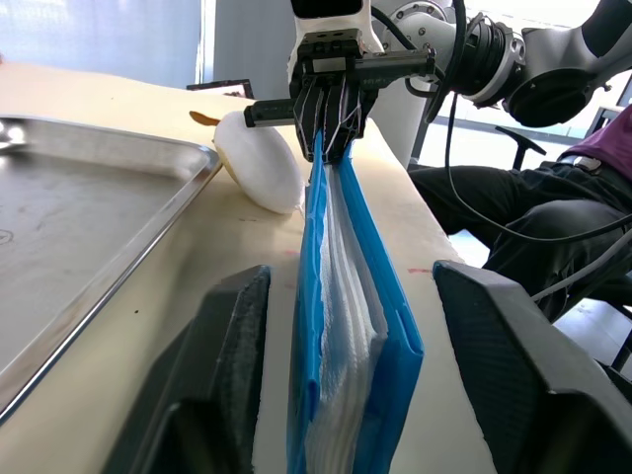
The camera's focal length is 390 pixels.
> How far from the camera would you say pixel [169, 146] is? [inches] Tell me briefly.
Relative to the camera, pixel [169, 146] sits at a depth of 12.9 in.
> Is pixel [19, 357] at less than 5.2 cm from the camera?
no
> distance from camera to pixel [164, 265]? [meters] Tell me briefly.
Pixel [164, 265] has a depth from the camera of 0.212 m.
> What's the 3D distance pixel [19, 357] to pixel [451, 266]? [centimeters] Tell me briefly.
Measured point to point, pixel [19, 357] and pixel [451, 266] are 14.0 cm apart.
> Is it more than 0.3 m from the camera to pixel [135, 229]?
no
